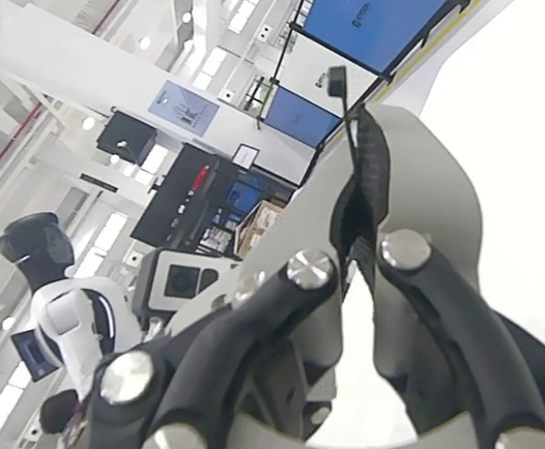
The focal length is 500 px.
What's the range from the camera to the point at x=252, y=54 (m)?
6.56

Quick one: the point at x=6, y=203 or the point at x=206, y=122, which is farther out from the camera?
point at x=6, y=203

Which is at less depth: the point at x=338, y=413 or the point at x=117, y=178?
point at x=338, y=413

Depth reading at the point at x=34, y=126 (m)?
6.64

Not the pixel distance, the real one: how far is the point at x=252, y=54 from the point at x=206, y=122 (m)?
1.83

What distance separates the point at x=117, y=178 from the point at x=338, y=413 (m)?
6.82

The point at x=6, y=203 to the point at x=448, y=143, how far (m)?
7.29

